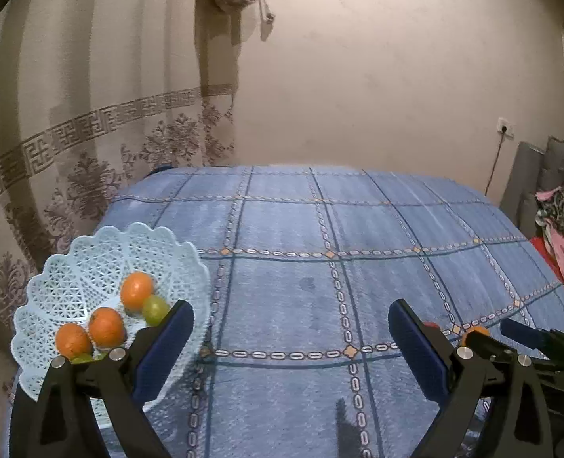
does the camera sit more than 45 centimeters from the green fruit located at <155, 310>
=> no
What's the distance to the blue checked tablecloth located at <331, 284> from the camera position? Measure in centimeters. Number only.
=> 25.6
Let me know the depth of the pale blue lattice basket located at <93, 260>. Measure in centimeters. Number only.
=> 21.8
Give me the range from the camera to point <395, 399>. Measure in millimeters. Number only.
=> 147
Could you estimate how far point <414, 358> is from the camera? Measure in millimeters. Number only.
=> 76
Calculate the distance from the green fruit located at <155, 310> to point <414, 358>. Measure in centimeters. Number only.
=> 19.9
